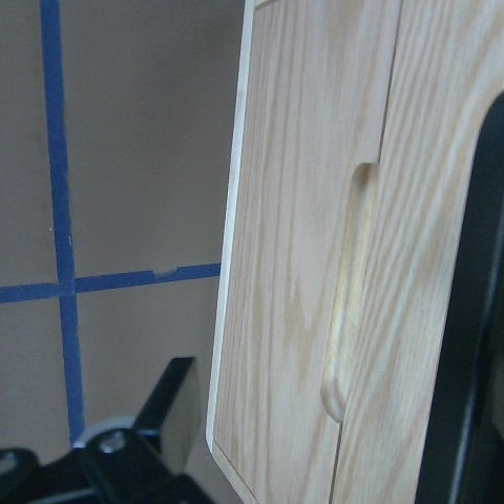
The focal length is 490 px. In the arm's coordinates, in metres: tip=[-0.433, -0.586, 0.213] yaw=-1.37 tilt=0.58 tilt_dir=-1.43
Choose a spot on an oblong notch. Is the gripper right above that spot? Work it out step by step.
Oblong notch: at (345, 305)
Going straight down, the gripper lands at: (161, 247)
Gap right in the image ≈ 0.045 m
Gap up in the image ≈ -0.005 m
Image right, in the arm's axes = (cos(yaw), sin(yaw)) = (cos(-1.37), sin(-1.37)) = (0.199, -0.980)
Image up, in the arm's axes = (-sin(yaw), cos(yaw)) = (0.980, 0.199)
Move = gap right * image right + gap up * image up = 0.045 * (0.199, -0.980) + (-0.005) * (0.980, 0.199) = (0.004, -0.045) m
Goal = tip + move = (-0.433, -0.586) + (0.004, -0.045) = (-0.429, -0.631) m
Length of the move = sqrt(0.004^2 + (-0.045)^2) = 0.045 m
Lined up (within 0.02 m)? 0.045 >= 0.02, so no
